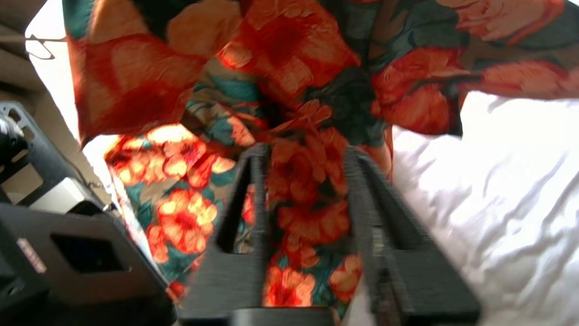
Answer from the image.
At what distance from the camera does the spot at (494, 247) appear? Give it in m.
approx. 0.433 m
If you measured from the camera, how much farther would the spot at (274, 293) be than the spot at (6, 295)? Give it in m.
approx. 0.196 m
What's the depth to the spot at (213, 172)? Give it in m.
approx. 0.522 m
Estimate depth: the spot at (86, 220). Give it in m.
approx. 0.478 m
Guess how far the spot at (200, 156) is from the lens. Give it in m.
approx. 0.525 m
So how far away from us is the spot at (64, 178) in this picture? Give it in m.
approx. 0.576 m
